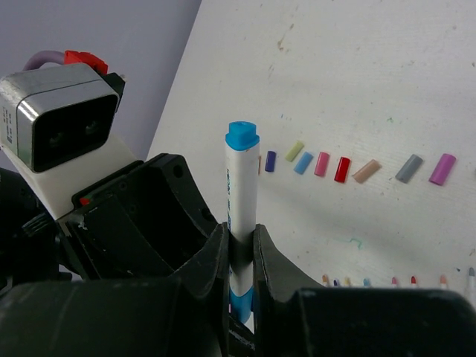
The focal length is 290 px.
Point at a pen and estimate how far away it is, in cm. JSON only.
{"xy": [242, 149], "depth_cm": 9.9}
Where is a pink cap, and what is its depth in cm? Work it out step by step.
Location: (321, 167)
Opposite edges: (319, 175), (325, 152)
Span in the image = √((325 − 319)² + (175 − 152)²) = 24 px
Actual span ≈ 3.1 cm
Distance from the camera = focal length × actual span / span in the image = 290 × 3.1 / 24 = 37.5 cm
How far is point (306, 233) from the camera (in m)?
0.383
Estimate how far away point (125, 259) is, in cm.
14.2
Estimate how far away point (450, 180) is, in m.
0.286
